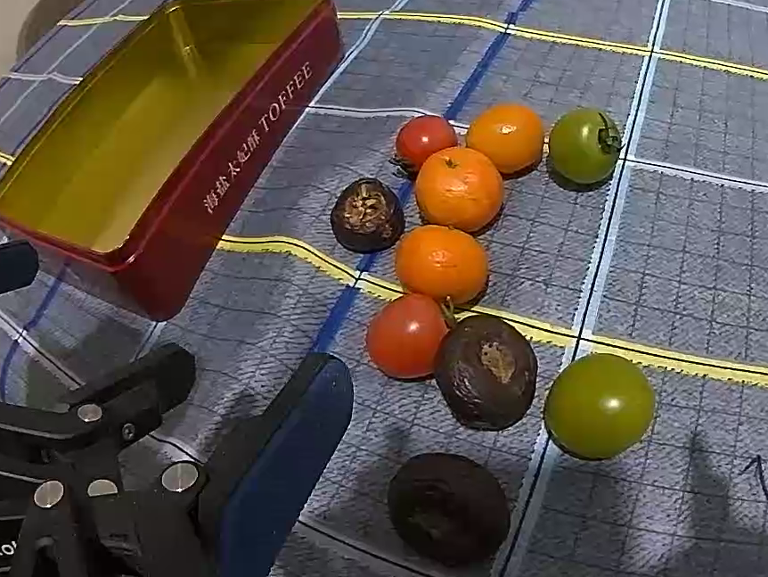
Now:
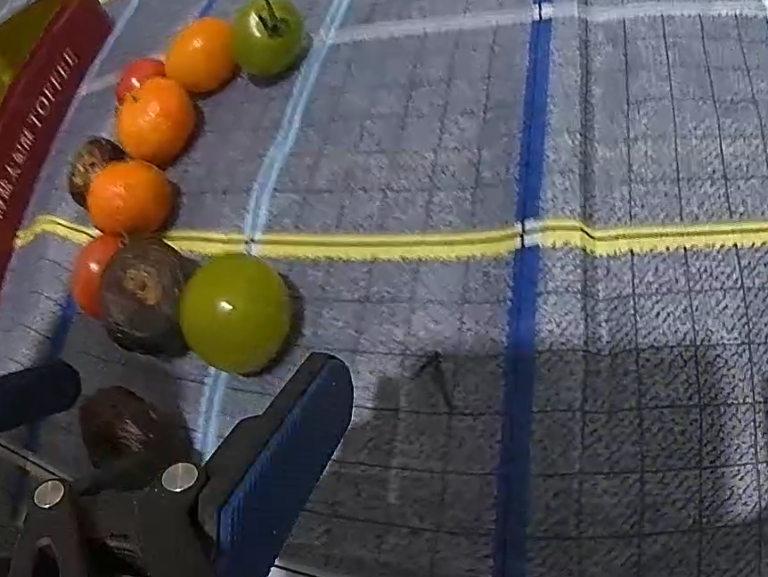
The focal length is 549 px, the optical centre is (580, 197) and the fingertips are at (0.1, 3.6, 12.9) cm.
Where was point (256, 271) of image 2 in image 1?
[633, 377]
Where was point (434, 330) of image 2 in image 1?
[756, 439]
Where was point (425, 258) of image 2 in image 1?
[748, 382]
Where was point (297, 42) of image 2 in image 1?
[616, 160]
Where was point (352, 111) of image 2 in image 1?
[668, 241]
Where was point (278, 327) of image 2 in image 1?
[648, 423]
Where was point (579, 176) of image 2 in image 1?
out of view
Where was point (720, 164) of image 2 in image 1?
out of view
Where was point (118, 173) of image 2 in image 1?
[444, 238]
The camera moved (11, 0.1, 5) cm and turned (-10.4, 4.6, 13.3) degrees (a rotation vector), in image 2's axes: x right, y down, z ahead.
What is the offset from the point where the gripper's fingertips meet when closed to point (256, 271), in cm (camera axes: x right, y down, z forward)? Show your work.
Match in image 1: (633, 377)
Lens distortion: too large to triangulate
Depth ≈ 13.7 cm
Right of the camera ≈ -9.3 cm
Down from the camera ≈ 2.1 cm
Offset = (right, down, depth) - fingertips = (-9.3, 2.1, 13.7) - (0.1, 3.6, 12.9) = (-9.4, -1.5, 0.8) cm
Would the fingertips close on that exact spot? no
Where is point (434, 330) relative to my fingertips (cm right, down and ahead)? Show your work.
Match in image 1: (756, 439)
Lens distortion: too large to triangulate
Depth ≈ 15.4 cm
Right of the camera ≈ -4.3 cm
Down from the camera ≈ 3.9 cm
Offset = (right, down, depth) - fingertips = (-4.3, 3.9, 15.4) - (0.1, 3.6, 12.9) = (-4.4, 0.3, 2.5) cm
Would the fingertips close on that exact spot? no
